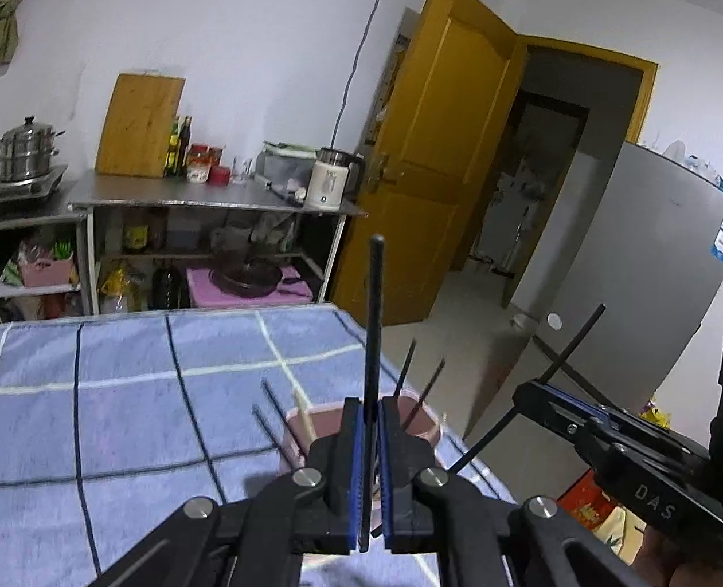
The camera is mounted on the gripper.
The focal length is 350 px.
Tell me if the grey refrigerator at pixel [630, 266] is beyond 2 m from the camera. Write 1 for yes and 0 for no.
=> 0
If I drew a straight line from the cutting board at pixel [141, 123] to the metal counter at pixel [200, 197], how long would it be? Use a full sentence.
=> The vector from the cutting board at pixel [141, 123] to the metal counter at pixel [200, 197] has a length of 0.49 m.
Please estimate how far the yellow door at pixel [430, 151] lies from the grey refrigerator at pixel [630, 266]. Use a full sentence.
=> Measured point to point, the yellow door at pixel [430, 151] and the grey refrigerator at pixel [630, 266] are 1.08 m apart.
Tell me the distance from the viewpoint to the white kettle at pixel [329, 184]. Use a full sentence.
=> The camera's distance to the white kettle at pixel [329, 184] comes out to 1.32 m.
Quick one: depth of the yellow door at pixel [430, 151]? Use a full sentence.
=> The z-distance from the camera to the yellow door at pixel [430, 151] is 1.60 m.
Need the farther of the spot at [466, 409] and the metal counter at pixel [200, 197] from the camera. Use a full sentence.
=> Comparing the spot at [466, 409] with the metal counter at pixel [200, 197], the object at greater depth is the spot at [466, 409].
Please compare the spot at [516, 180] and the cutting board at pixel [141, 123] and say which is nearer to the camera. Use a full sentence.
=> For the spot at [516, 180] versus the cutting board at pixel [141, 123], closer to the camera is the cutting board at pixel [141, 123].
